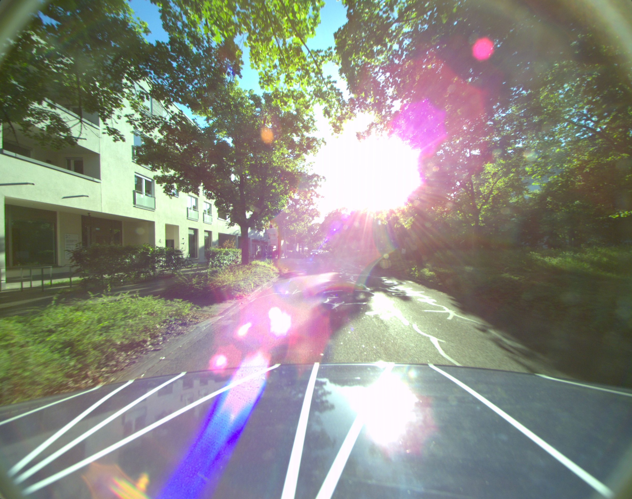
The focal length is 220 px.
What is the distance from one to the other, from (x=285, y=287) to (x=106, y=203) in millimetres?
11691

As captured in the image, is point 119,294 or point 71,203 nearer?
point 119,294

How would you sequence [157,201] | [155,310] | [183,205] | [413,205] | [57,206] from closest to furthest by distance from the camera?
[155,310] < [57,206] < [413,205] < [157,201] < [183,205]

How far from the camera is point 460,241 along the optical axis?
28439 millimetres

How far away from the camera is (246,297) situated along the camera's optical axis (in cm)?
772

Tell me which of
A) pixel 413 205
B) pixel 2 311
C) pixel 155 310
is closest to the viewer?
pixel 155 310

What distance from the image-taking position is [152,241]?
16231mm

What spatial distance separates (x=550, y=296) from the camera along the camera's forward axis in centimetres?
518

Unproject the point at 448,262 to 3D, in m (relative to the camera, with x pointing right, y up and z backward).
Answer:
(10.56, -0.83, -17.84)

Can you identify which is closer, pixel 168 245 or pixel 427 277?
pixel 427 277

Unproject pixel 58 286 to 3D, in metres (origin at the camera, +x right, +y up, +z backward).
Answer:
(-10.94, -1.46, -9.37)

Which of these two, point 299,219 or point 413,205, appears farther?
point 299,219

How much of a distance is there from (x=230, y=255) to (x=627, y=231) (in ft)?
111

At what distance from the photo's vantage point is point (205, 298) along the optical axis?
7.18m

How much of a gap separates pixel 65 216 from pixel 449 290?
65.2ft

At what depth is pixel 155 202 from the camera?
16.4 meters

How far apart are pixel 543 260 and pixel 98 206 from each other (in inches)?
965

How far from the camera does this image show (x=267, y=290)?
9613mm

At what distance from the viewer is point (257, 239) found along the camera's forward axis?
139 ft

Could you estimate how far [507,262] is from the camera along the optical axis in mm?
12988

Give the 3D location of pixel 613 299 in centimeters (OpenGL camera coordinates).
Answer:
(662, -105, -497)

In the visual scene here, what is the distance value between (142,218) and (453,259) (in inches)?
960

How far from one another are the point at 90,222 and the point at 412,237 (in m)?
26.7
